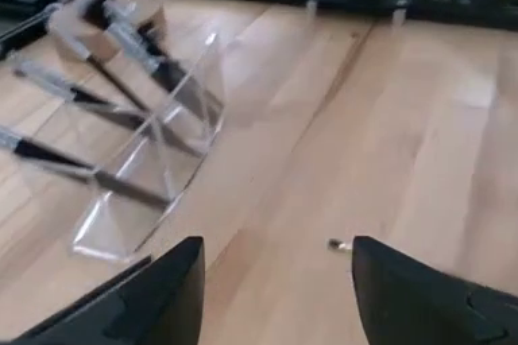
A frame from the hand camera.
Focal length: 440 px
the slim dark-handled brush at (31, 151) L/R: Left.
the slim dark-handled brush at (31, 151) z distance from camera: 244 millimetres.
